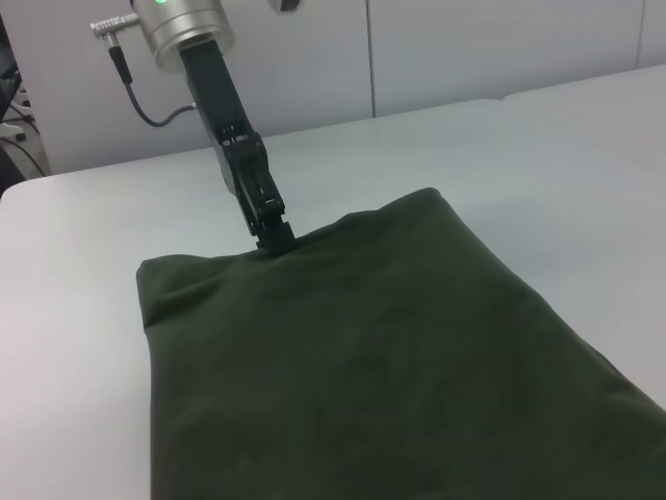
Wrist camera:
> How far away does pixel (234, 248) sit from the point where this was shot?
About 20.2 in.
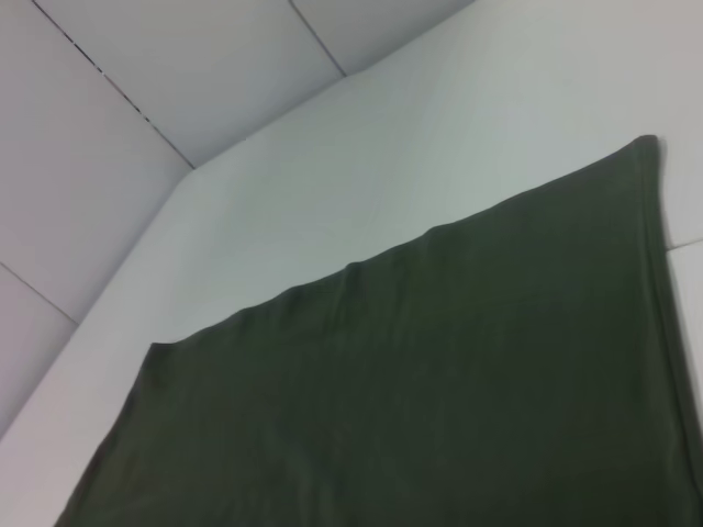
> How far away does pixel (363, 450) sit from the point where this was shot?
About 15.6 in.
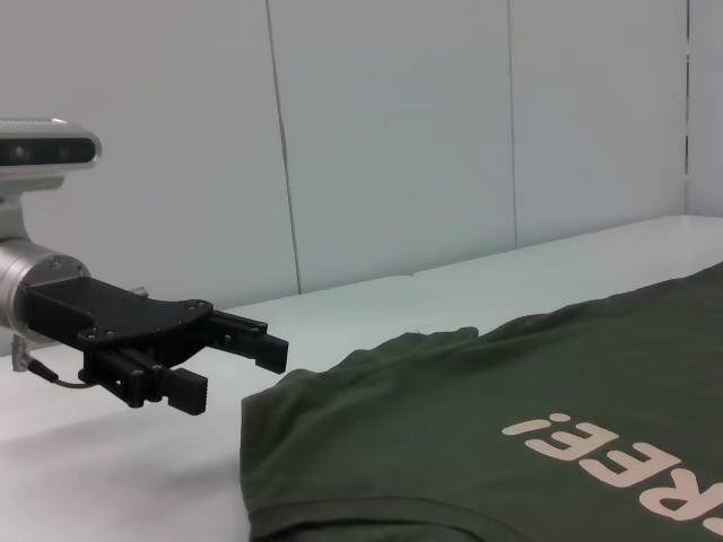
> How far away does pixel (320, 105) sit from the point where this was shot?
About 36.0 in.
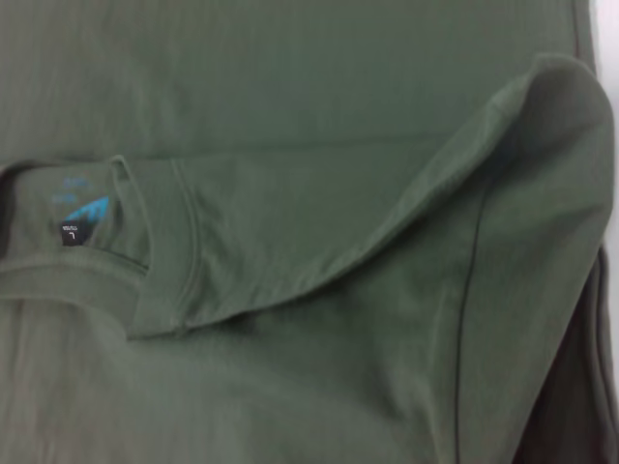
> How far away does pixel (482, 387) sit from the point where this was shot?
About 8.0 in.
